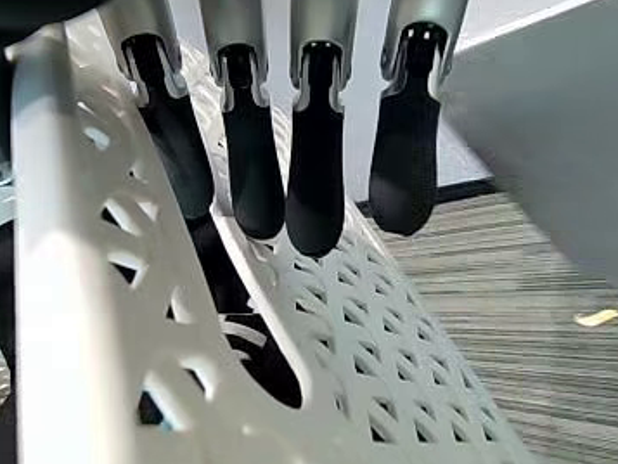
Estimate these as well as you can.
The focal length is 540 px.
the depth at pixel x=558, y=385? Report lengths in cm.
Close to 90.8 cm.
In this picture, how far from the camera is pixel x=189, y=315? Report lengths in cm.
Estimated at 6.9 cm.
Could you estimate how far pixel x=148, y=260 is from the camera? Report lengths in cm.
I'd estimate 7.0 cm.
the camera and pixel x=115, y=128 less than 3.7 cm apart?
Nope
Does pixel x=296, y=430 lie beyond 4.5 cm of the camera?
Yep
